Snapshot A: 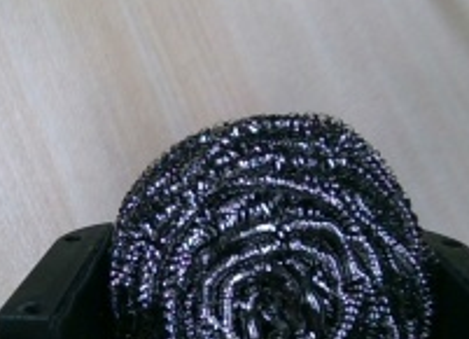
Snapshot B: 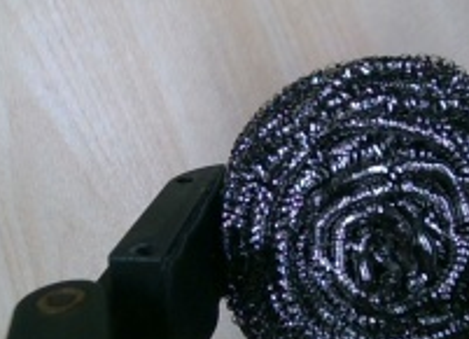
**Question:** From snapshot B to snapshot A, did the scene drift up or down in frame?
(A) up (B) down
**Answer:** (B)

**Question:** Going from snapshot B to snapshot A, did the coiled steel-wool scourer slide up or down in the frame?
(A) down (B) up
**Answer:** (A)

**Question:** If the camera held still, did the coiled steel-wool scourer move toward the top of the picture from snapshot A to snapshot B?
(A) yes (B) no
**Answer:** (A)

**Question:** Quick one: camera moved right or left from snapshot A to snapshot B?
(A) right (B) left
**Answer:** (B)

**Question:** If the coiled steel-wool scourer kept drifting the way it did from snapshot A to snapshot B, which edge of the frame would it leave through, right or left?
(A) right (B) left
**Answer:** (A)

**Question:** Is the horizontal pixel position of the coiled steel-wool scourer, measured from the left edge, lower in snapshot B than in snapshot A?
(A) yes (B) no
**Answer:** (B)

